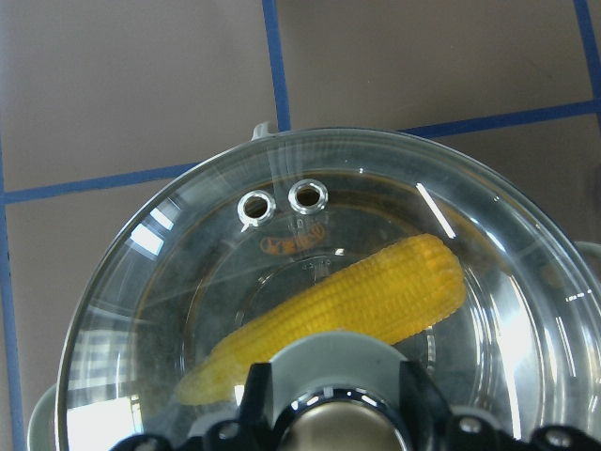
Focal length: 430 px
Comparing how far pixel (134,189) and pixel (525,263) are from the camera, the farther is pixel (134,189).
Measured point to point, pixel (566,200) and pixel (380,336) are 0.192 metres apart.
Of pixel (244,258) and pixel (213,86), the lower depth value goes to pixel (244,258).
The z-distance from the camera to pixel (439,397) is 0.127 metres.
